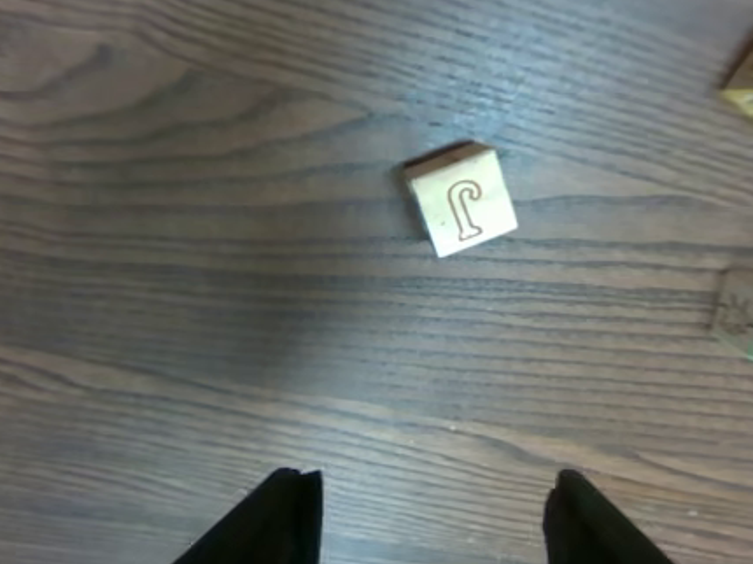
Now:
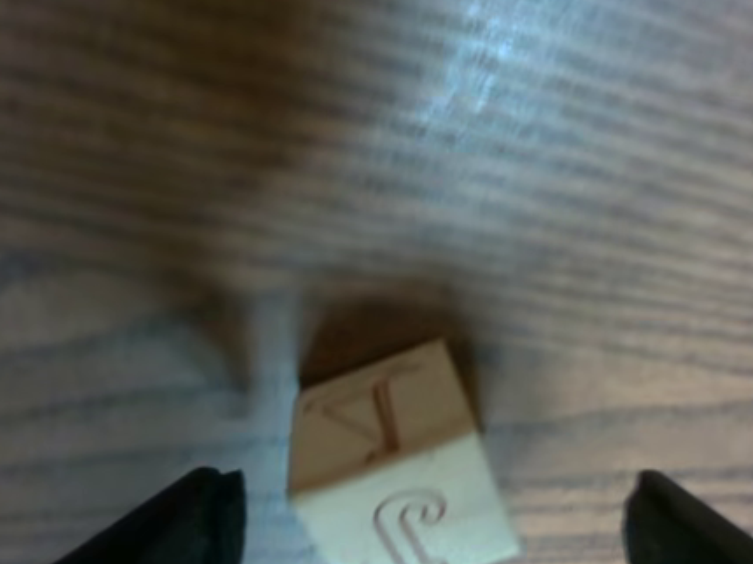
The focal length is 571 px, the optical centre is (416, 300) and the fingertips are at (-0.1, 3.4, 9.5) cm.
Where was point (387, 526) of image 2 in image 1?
[454, 200]
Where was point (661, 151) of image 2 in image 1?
[582, 47]
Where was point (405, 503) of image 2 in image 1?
[462, 187]
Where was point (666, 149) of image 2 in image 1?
[585, 46]
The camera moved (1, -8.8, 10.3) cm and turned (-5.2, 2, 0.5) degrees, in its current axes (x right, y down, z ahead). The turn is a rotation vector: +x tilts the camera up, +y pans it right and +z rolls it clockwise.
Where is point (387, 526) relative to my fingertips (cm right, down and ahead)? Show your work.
Match in image 1: (454, 200)
Lens distortion: small
With the camera's turn undone = (454, 200) rotated by (5.2, -2, -0.5) degrees = (433, 146)
Disparity in y = 146 - 526 = -380 px
Pixels from centre = 146 - 300 = -154 px
Depth = (focal length × move down - pixels from centre × move ahead) / disparity = (571 × (-8.8) - (-154) × 10.3) / (-380) = (-5024.8 - (-1586.2)) / (-380) = -3438.6 / (-380) = 9.0 cm
Right of the camera = (x - centre x) × depth / focal length = (387 - 416) × 9.0 / 571 = -0.5 cm
Down from the camera = (y - centre y) × depth / focal length = (526 - 300) × 9.0 / 571 = 3.6 cm
From the fingertips = (right, down, depth) - fingertips = (-0.5, 3.6, 9.0) - (-0.1, 3.4, 9.5) = (-0.4, 0.2, -0.5) cm
Between the fingers? yes
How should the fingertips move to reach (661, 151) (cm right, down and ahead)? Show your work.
Match in image 1: (582, 47)
Lens distortion: small
With the camera's turn undone = (582, 47) rotated by (5.2, -2, -0.5) degrees = (565, -16)
Disparity in y = -16 - 151 = -167 px
Pixels from centre = -16 - 300 = -316 px
Depth = (focal length × move down - pixels from centre × move ahead) / disparity = (571 × (-8.8) - (-316) × 10.3) / (-167) = (-5024.8 - (-3254.8)) / (-167) = -1770 / (-167) = 10.6 cm
Right of the camera = (x - centre x) × depth / focal length = (661 - 416) × 10.6 / 571 = 4.5 cm
Down from the camera = (y - centre y) × depth / focal length = (151 - 300) × 10.6 / 571 = -2.8 cm
From the fingertips = (right, down, depth) - fingertips = (4.5, -2.8, 10.6) - (-0.1, 3.4, 9.5) = (4.6, -6.2, 1.1) cm
Between the fingers? no
